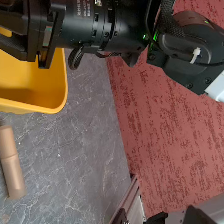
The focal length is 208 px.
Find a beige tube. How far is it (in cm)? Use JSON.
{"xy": [9, 163], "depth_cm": 24.9}
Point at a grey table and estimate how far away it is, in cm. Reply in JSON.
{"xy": [63, 175], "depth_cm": 37.1}
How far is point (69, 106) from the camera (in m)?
0.44
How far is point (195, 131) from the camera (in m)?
0.69
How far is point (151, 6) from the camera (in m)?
0.21
